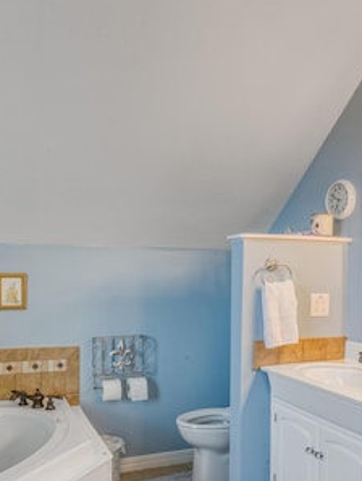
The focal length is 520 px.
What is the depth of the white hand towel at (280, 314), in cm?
259.4
